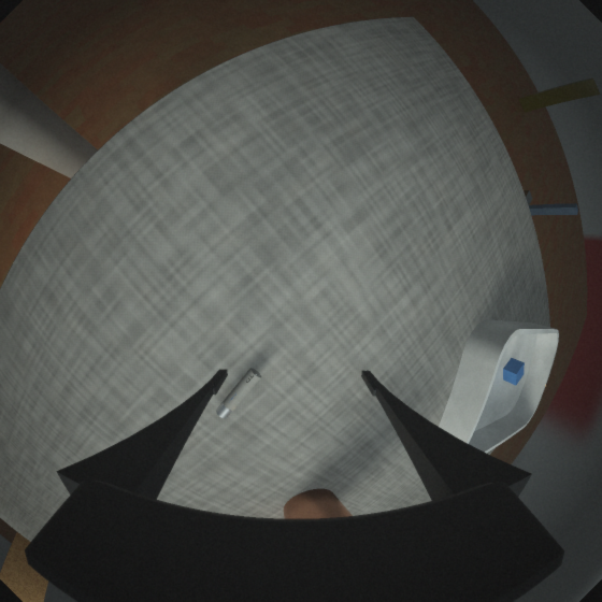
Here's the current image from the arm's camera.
Q: Gripper pointing at the battery with under 20 millimetres of offset from its axis?
A. Yes
B. No
A: B.
Q: How much approach distance remains between the fingertips and the point at x=382, y=55?
A. 41 millimetres
B. 95 millimetres
C. 62 millimetres
A: A.
Q: How far forward is the cube, measured from the fingertips along where the gripper points?
A. 172 millimetres
B. 55 millimetres
C. 97 millimetres
D. 31 millimetres
A: C.
Q: Do you need to move left to be aligned with the cube?
A. No
B. Yes
A: A.
Q: Measured only along the gripper's pointing direction, how far away from the fingertips is the battery?
A: 8 millimetres.
Q: Compute the lateral displacement of the tray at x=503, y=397 from the center of the fingertips.
A. 343 millimetres to the right
B. 343 millimetres to the left
A: A.
Q: How deep is the tray relative to the fingertips, in the gripper's pointing direction?
A. 49 millimetres
B. 204 millimetres
C. 79 millimetres
D. 127 millimetres
A: D.
